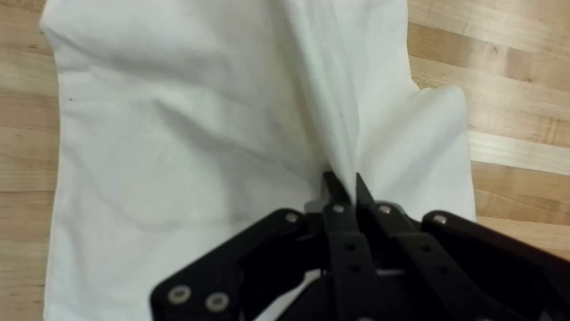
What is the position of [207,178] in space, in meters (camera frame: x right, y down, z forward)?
(-0.059, 0.013, 0.247)

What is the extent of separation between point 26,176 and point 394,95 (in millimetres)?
283

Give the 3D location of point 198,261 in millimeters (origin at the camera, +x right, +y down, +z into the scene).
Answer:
(-25, 29, 95)

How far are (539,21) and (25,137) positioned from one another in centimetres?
43.2

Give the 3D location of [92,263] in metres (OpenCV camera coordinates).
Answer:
(-0.144, 0.076, 0.245)

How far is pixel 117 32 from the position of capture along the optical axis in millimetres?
211

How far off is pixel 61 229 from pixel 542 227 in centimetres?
44.6

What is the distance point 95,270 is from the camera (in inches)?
9.66

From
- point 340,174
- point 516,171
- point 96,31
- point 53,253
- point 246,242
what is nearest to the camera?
point 246,242

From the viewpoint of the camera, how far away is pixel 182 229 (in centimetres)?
25.2

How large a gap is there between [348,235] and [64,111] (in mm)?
216

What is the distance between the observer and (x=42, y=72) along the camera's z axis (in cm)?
22.5

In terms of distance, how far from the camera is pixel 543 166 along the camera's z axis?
329 millimetres

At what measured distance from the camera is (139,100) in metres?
0.229

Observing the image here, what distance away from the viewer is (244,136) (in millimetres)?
230

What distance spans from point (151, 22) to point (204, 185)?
117mm

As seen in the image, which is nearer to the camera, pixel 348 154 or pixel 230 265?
pixel 230 265

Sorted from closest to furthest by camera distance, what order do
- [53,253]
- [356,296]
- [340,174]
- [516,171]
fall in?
1. [356,296]
2. [340,174]
3. [53,253]
4. [516,171]

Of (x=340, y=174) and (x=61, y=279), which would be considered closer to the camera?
(x=340, y=174)

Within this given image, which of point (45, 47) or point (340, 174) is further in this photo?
point (45, 47)

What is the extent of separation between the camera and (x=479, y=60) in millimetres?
290

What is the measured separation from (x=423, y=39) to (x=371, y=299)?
26.1cm

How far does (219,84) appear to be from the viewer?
22.2 cm
